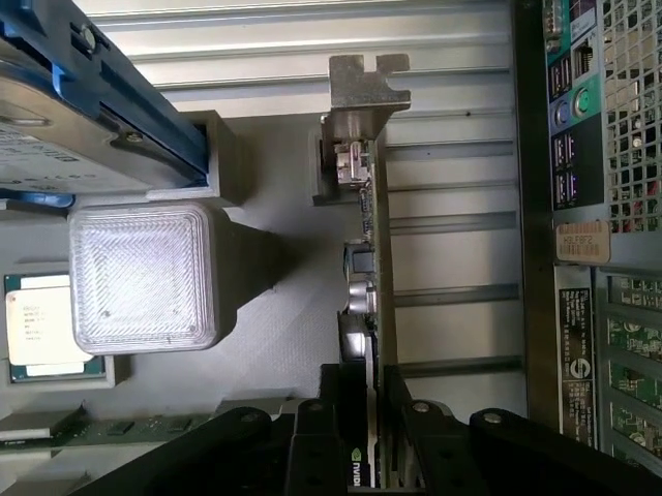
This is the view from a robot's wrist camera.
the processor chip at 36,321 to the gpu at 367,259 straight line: 16.9 centimeters
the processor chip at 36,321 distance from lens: 19.8 centimeters
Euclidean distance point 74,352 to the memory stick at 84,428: 4.1 centimeters
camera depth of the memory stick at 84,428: 20.6 centimeters
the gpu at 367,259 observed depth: 14.8 centimeters
